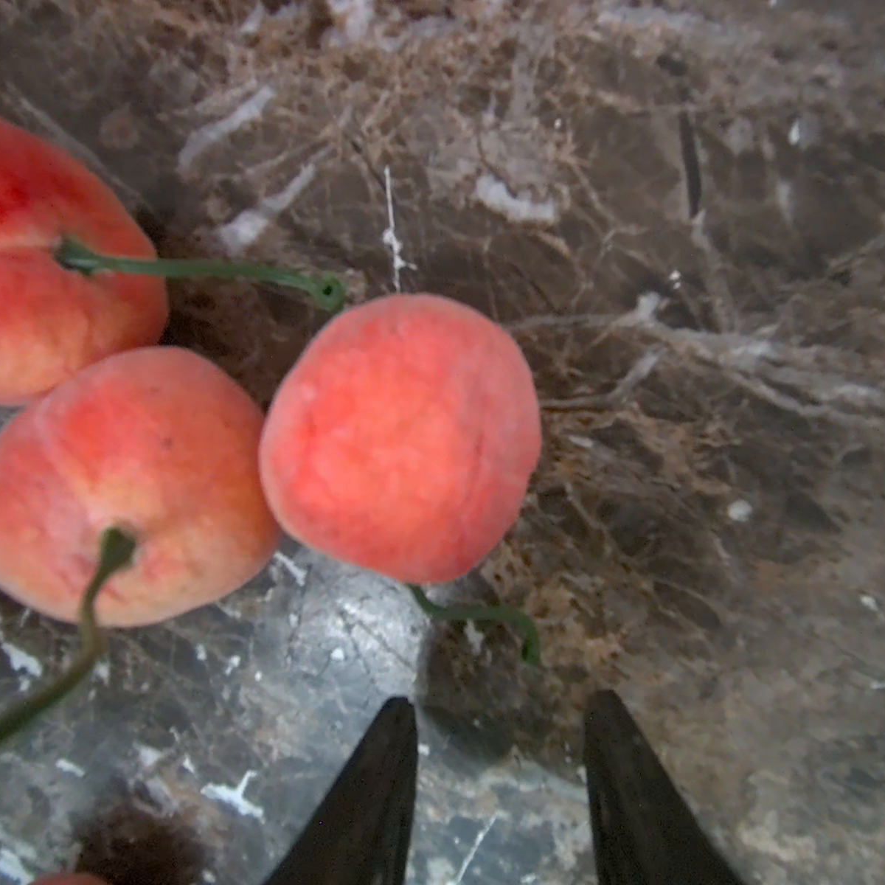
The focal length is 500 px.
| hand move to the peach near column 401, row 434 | Left 0.5 inches, up 2.4 inches and back 0.4 inches. |
